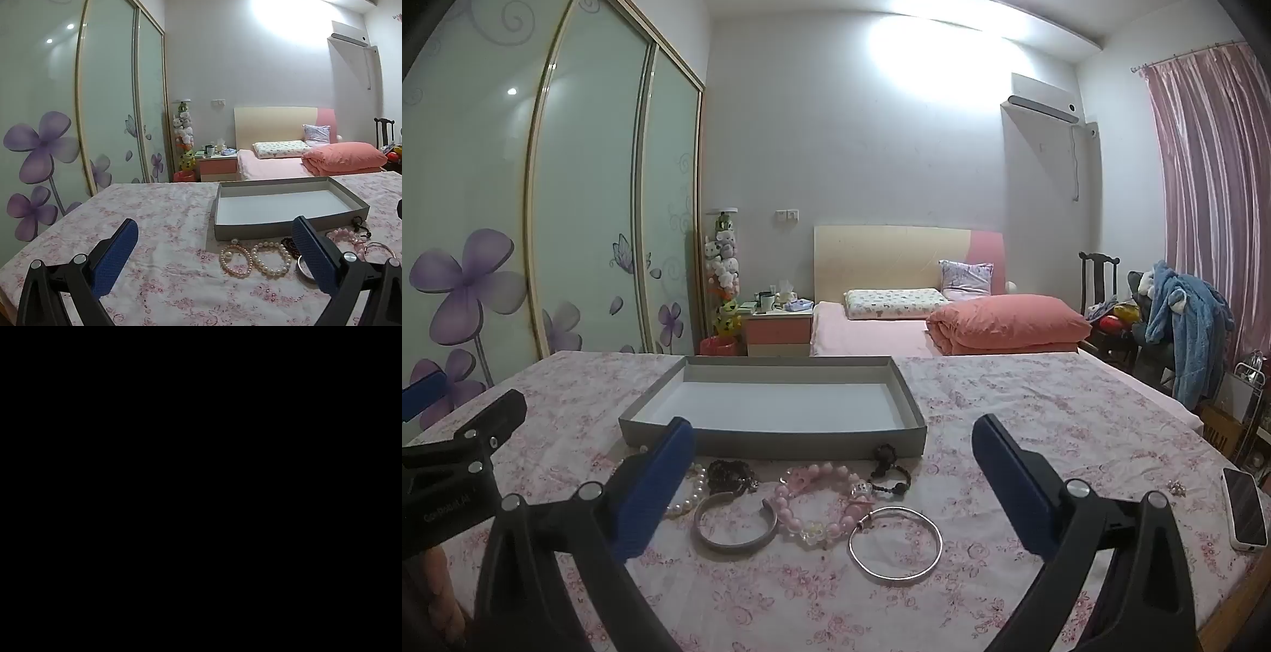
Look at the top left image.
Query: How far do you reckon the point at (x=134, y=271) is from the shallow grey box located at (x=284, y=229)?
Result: around 26.1 centimetres
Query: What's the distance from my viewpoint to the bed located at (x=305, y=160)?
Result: around 156.9 centimetres
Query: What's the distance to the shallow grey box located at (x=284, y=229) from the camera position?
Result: around 28.5 centimetres
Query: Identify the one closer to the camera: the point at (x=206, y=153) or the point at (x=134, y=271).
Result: the point at (x=134, y=271)
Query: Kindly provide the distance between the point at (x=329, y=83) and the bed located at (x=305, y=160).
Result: around 151.6 centimetres
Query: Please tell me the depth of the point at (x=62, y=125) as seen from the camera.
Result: around 71.9 centimetres
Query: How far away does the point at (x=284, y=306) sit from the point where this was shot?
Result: around 15.4 centimetres
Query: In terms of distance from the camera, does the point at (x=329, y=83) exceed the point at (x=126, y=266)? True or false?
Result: true
